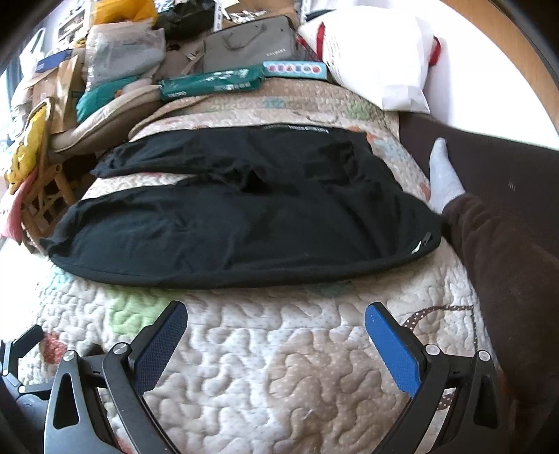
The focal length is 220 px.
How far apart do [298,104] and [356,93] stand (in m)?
0.178

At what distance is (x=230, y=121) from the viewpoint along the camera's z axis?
43.4 centimetres

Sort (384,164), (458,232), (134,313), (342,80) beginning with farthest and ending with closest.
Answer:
1. (342,80)
2. (384,164)
3. (458,232)
4. (134,313)

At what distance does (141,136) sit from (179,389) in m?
0.533

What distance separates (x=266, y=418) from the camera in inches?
4.00

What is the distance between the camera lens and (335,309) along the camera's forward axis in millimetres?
168

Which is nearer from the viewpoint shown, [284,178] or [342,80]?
[284,178]

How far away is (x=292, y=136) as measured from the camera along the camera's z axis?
35.1 cm

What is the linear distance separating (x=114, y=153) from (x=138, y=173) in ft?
0.421

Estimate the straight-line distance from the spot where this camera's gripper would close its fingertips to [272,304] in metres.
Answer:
0.045

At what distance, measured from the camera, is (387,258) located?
174 mm

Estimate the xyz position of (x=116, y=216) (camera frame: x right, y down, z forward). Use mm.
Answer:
(-207, -31, 222)

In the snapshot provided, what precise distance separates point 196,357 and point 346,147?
34.4 cm

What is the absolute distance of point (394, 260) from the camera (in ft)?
0.564

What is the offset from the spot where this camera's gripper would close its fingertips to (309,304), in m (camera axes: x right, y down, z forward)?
(0.026, 0.017, 0.044)

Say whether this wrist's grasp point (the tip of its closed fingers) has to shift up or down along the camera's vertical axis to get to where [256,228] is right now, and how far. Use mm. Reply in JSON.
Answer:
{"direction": "up", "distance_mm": 48}

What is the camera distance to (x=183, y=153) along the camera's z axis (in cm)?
31.4

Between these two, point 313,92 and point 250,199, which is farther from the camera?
point 313,92

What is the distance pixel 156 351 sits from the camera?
0.071 m

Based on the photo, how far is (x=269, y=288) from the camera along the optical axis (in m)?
0.182

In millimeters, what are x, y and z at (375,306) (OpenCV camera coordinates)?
(51, 34, 99)

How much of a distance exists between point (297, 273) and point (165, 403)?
144 mm

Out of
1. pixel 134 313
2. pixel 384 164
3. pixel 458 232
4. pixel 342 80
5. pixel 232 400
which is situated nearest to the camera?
pixel 232 400

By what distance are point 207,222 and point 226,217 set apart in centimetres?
2.1

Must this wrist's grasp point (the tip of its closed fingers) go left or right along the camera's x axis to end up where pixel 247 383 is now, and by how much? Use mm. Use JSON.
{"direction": "left", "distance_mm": 21}

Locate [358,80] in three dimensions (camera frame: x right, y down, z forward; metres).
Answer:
(0.225, -0.437, 0.435)

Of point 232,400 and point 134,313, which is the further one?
point 134,313
